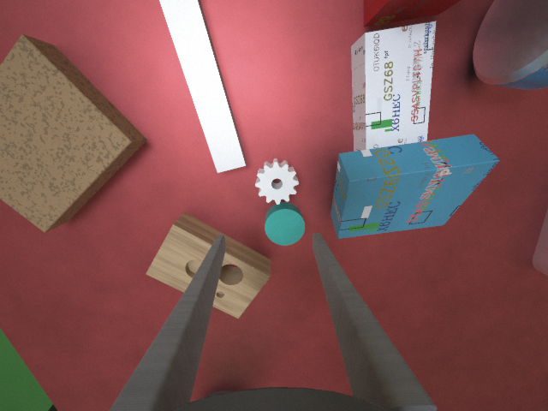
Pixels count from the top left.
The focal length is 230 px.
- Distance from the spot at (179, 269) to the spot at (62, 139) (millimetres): 150
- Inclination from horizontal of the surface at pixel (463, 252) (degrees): 0
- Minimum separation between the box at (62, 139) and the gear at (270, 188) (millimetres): 108
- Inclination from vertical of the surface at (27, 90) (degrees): 90
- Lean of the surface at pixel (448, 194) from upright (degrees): 57
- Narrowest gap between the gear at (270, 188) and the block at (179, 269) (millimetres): 63
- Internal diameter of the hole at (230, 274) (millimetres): 25
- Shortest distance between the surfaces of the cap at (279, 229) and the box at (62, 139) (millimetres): 135
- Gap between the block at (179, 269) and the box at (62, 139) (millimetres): 73
